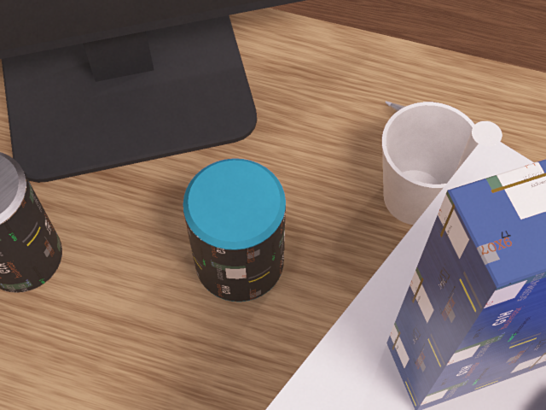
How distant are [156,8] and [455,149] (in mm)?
273

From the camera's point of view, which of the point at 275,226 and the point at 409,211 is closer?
the point at 275,226

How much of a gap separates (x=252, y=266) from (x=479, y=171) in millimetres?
199

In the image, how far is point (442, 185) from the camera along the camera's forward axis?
0.615m

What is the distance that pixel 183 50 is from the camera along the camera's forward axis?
0.770 metres

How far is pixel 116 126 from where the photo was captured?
2.396ft

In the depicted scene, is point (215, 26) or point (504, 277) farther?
point (215, 26)

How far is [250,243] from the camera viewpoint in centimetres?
56.9

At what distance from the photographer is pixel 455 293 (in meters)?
0.296

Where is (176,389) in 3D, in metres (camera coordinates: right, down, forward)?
(-0.075, 0.143, 0.630)

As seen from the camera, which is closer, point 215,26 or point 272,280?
point 272,280

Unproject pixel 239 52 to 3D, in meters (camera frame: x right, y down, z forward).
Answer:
(-0.032, -0.144, 0.771)

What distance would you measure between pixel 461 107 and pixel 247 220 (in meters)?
0.281

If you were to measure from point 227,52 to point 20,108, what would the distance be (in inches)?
7.76

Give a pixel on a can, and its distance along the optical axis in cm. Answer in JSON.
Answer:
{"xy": [236, 228], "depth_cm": 57.2}

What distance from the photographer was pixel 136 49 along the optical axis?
0.729 m

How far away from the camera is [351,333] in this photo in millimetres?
422

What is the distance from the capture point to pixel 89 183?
71.5 cm
